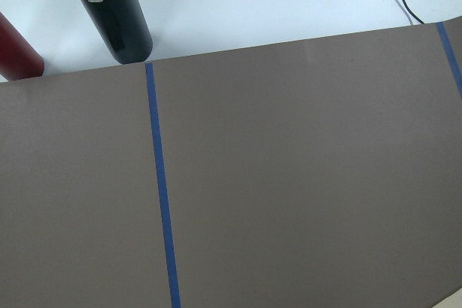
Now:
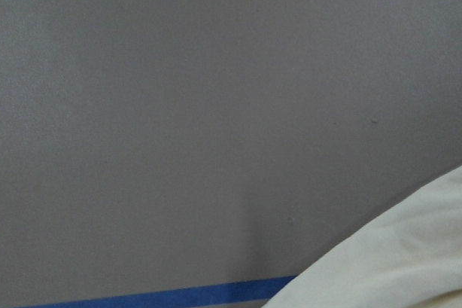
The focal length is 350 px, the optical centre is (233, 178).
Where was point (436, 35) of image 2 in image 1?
[381, 261]
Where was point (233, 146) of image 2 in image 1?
out of view
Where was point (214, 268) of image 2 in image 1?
out of view
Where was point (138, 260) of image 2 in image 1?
out of view
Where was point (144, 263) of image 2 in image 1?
out of view
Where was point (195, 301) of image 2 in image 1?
out of view
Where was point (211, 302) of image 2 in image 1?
out of view
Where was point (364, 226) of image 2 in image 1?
out of view
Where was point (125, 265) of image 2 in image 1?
out of view
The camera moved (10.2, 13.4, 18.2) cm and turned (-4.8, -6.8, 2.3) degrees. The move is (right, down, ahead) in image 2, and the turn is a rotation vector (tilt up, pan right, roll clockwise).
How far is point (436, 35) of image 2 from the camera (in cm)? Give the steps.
Same point in image 1: (381, 261)
Lens distortion: small
Corrected for the turn = (381, 261) rotated by (4.8, 6.8, -2.3) degrees = (433, 227)
Parallax in y = 227 - 35 = 192 px
Pixels from centre = 227 - 178 = 49 px
Depth = (focal length × move down - pixels from centre × move ahead) / parallax = (350 × 13.4 - 49 × 18.2) / 192 = (4690 - 891.8) / 192 = 3798.2 / 192 = 19.8 cm
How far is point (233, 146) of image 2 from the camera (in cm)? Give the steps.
Same point in image 1: out of view, so can't triangulate
Depth by eye ≈ 19.5 cm
